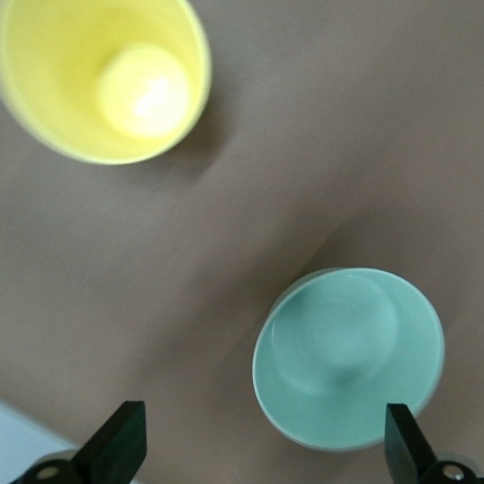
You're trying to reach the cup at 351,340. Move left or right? Looks like right.
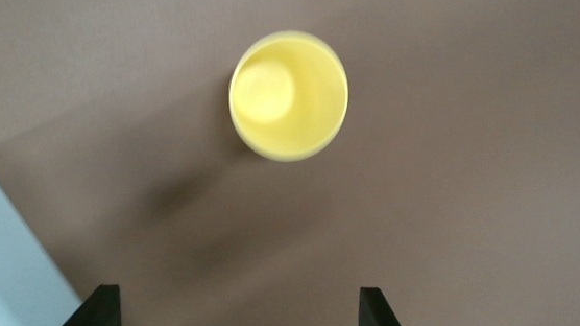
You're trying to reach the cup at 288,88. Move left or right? Looks like right.
